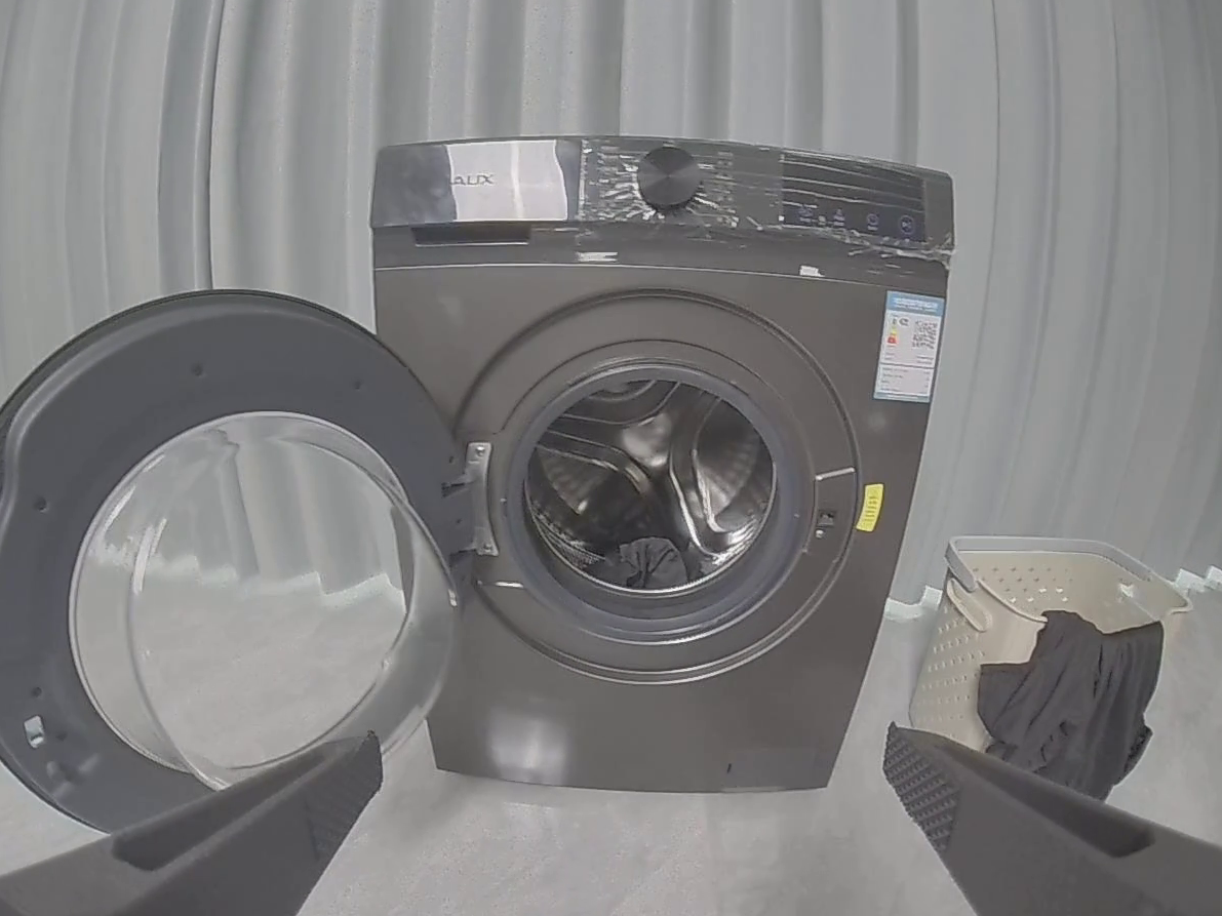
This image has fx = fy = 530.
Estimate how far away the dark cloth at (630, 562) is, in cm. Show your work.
Real size ≈ 13.2 cm
Edge pixels: (595, 562), (683, 562)
Size in pixels = 683 - 595 = 88 px
Distance from the camera = focal length · real size / size in pixels = 530 · 13.2 / 88 = 79.5 cm
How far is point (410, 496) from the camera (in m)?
0.473
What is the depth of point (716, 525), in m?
0.885
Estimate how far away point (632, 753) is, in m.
0.684
